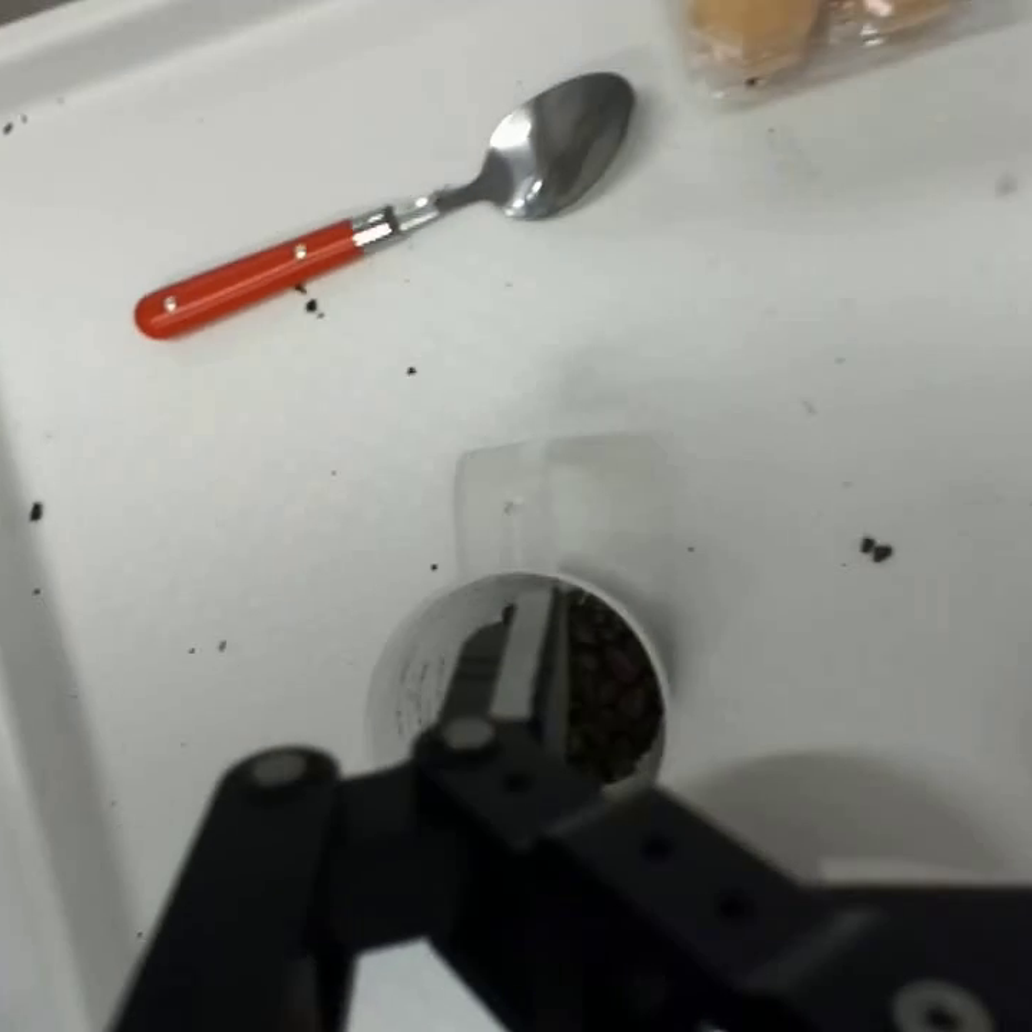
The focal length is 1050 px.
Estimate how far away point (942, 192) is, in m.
0.357
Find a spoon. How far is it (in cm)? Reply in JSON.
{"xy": [558, 138], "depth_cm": 35.3}
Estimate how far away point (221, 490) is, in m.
0.378
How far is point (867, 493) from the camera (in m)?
0.356
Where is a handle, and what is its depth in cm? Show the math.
Pixel: (221, 291)
Edges: (136, 325), (394, 225)
Size in pixels = sqrt((394 - 136)^2 + (325 - 225)^2) = 277 px
Actual size: about 9.8 cm
Depth = focal length * actual size / size in pixels = 1050 * 9.8 / 277 = 37.1 cm
